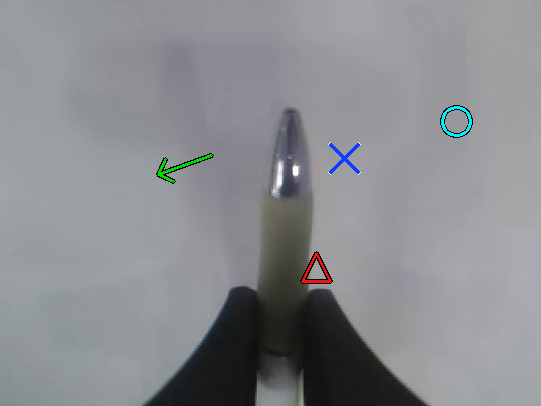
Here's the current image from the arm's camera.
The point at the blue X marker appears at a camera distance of 14.1 cm.
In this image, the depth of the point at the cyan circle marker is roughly 13.7 cm.
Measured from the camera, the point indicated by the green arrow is 14.0 cm away.
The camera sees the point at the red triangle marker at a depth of 15.8 cm.
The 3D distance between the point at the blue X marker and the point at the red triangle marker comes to 3.7 cm.
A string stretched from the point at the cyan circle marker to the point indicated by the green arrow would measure 8.3 cm.
